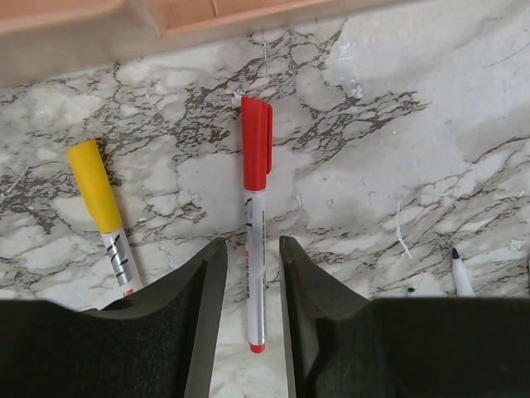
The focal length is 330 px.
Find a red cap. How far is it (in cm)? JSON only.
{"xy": [257, 111], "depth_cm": 13.9}
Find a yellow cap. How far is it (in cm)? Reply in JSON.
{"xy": [84, 157], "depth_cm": 13.5}
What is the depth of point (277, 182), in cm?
16.3
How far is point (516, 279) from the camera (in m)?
0.21
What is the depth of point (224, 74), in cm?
14.2
